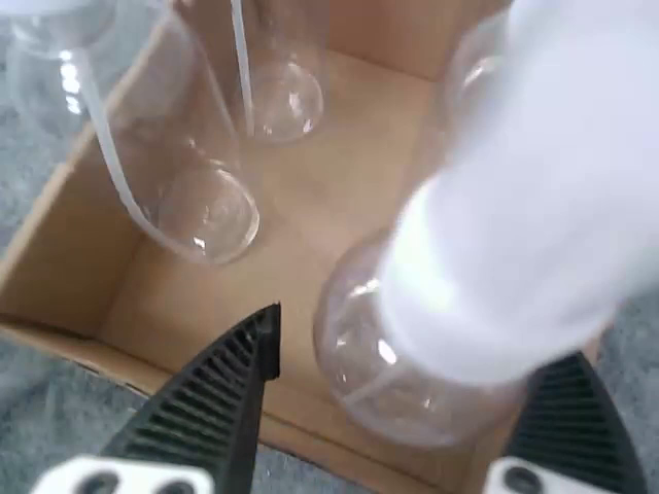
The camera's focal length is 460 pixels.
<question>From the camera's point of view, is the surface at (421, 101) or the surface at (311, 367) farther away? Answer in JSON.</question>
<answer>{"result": "surface at (421, 101)"}</answer>
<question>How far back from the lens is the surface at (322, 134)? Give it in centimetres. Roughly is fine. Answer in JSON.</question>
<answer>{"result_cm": 22}</answer>
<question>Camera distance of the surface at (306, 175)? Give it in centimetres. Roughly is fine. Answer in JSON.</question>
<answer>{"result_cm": 21}</answer>
